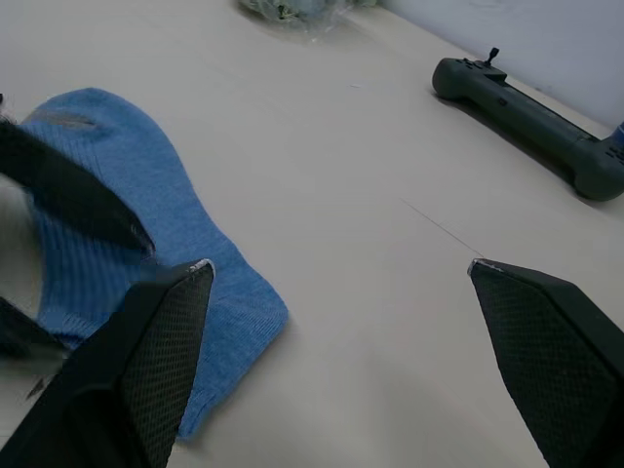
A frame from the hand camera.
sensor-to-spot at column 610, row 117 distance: 534 mm
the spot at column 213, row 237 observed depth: 196 mm
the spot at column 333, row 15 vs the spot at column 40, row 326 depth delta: 319 mm
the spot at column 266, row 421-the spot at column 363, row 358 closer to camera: the spot at column 266, row 421
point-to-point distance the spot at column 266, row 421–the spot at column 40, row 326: 92 mm
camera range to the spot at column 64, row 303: 151 mm
